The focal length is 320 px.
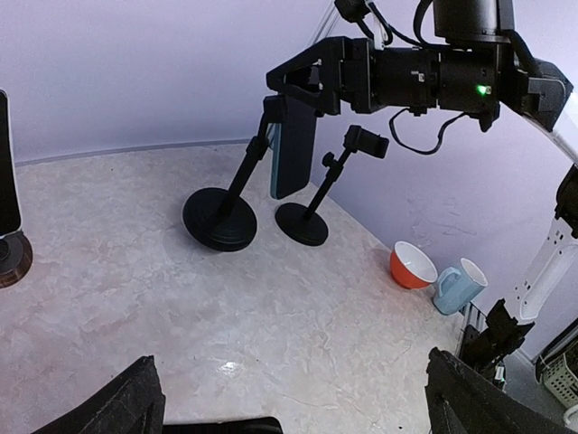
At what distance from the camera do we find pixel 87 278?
1.059 feet

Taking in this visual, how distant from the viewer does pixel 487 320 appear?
0.505 meters

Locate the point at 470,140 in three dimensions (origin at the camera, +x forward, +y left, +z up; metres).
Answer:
(0.648, -0.419, 0.179)

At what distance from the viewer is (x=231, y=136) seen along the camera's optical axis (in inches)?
33.02

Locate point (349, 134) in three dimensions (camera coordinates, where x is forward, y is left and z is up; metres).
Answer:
(0.500, -0.096, 0.135)

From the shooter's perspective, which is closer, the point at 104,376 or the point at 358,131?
the point at 104,376

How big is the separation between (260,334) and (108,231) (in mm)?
250

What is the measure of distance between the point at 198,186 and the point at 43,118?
1.033 ft

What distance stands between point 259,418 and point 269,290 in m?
0.199

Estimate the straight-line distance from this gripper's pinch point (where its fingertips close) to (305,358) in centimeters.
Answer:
32.3

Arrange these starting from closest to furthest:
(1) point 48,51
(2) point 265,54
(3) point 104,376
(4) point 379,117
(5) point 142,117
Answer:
1. (3) point 104,376
2. (1) point 48,51
3. (5) point 142,117
4. (2) point 265,54
5. (4) point 379,117

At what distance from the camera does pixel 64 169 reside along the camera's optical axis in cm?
43.4

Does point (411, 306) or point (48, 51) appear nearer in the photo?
point (48, 51)

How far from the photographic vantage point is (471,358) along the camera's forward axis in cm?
50.9

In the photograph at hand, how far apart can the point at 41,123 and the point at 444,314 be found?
864mm

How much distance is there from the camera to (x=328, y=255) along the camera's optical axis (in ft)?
1.975

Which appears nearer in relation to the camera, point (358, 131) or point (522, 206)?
point (358, 131)

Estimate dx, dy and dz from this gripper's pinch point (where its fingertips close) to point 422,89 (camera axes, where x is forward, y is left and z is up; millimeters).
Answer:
(143, -110, 158)

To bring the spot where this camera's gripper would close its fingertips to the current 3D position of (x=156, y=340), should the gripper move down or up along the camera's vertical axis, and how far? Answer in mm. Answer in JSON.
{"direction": "down", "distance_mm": 84}

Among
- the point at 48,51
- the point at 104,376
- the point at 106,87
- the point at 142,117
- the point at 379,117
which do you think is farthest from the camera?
the point at 379,117

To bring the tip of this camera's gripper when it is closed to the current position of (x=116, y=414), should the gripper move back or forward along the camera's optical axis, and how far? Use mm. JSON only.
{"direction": "back", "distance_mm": 30}

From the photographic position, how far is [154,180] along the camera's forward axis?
0.531m

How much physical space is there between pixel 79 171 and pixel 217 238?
0.274 metres

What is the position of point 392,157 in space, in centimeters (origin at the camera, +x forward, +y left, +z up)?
(76.9, -25.8, 15.1)

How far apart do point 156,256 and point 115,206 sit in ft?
0.372

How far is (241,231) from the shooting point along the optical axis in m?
0.451

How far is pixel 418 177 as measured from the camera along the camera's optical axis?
74.1cm
